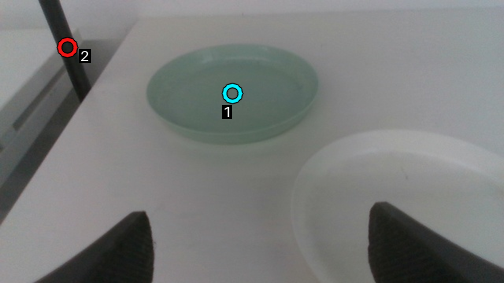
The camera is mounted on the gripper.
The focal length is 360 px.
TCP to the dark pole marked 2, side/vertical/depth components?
0.206 meters to the left; 0.028 meters up; 0.304 meters forward
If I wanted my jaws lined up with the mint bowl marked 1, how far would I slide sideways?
0.026 meters to the left
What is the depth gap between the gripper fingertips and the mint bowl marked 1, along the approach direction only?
Approximately 0.304 meters
